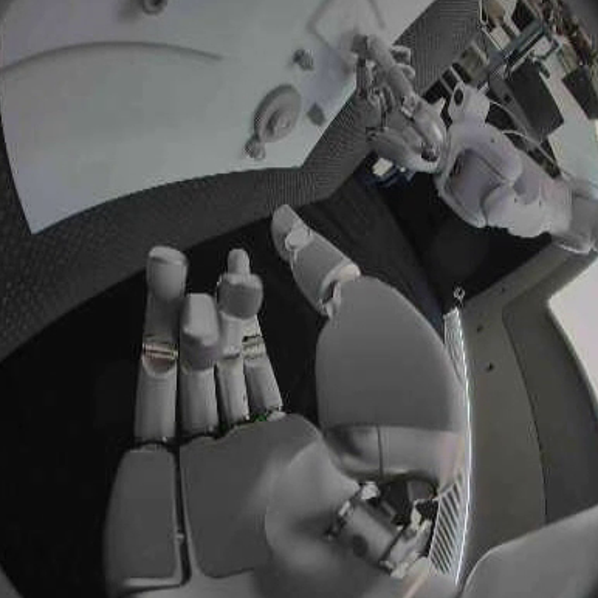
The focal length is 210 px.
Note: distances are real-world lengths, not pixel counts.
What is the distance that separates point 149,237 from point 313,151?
0.993 ft

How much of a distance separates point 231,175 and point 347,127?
0.877 feet

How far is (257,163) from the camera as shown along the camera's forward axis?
10.37 inches

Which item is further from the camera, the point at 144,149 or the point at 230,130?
the point at 230,130

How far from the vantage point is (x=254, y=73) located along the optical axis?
138 millimetres

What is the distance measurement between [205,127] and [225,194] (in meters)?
0.118

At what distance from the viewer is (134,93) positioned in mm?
80

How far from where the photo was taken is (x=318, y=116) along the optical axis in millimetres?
234

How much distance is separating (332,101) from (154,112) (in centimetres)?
24.5

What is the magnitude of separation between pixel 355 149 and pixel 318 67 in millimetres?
368

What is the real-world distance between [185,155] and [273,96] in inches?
3.83

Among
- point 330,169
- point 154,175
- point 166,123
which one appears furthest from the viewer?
point 330,169

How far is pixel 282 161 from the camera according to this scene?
30.9 centimetres

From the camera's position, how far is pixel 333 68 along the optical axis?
0.625 ft

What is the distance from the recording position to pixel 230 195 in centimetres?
28.0

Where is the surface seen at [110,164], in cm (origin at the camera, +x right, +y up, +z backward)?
(-13.9, 8.1, -10.3)

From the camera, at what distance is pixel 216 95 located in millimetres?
131

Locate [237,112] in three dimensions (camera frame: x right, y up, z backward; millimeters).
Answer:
(-56, 143, -163)

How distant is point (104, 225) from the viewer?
137 millimetres

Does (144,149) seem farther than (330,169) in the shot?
No

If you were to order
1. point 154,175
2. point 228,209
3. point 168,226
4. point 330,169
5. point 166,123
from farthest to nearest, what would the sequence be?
point 330,169 > point 228,209 > point 168,226 > point 154,175 > point 166,123

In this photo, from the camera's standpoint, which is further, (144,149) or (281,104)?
(281,104)

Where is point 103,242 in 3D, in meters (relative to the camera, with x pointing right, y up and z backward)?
(-0.195, 0.046, -0.148)
